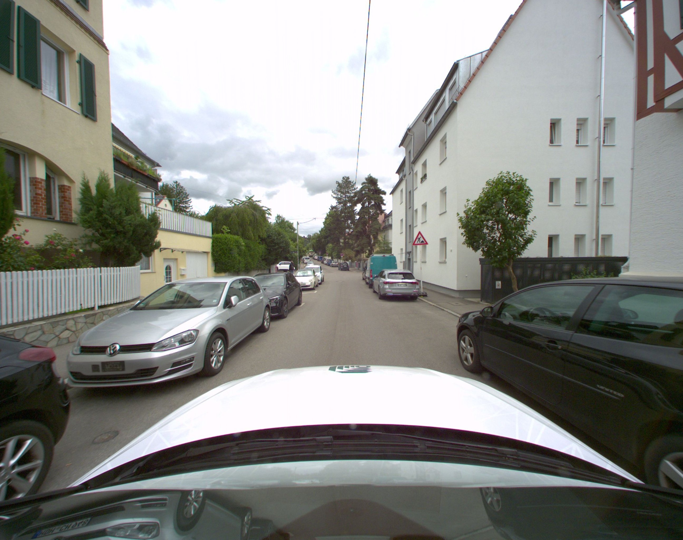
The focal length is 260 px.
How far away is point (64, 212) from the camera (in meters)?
7.15

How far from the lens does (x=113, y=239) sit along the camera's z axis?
7.08m

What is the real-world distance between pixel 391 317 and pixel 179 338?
5.94 meters

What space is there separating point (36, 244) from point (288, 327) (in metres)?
6.51

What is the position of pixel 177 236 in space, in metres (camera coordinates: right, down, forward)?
(-8.06, -1.51, 12.18)

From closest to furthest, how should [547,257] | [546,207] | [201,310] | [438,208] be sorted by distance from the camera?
1. [201,310]
2. [547,257]
3. [546,207]
4. [438,208]

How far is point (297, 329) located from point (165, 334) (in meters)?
3.60

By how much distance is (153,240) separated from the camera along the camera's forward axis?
7.91 metres

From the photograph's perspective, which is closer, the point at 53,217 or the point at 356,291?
the point at 53,217

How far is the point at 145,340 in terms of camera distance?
10.5 feet

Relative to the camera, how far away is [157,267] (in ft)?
35.7

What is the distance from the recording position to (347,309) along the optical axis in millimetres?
9432

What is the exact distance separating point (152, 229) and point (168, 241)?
4284 millimetres

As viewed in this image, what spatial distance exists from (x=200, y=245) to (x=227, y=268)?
7.09 ft

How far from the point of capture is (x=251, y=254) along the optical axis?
18571 millimetres

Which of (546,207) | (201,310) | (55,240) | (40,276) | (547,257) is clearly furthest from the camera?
(546,207)

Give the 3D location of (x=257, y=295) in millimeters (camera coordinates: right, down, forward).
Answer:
(-2125, 638, 6139)

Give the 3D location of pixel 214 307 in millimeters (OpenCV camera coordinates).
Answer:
(-2175, 636, 4221)

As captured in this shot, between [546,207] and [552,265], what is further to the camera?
[546,207]

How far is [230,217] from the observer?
17.4m

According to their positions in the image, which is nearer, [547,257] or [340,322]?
[340,322]

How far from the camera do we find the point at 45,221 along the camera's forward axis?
258 inches

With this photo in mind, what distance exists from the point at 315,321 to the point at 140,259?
586 centimetres
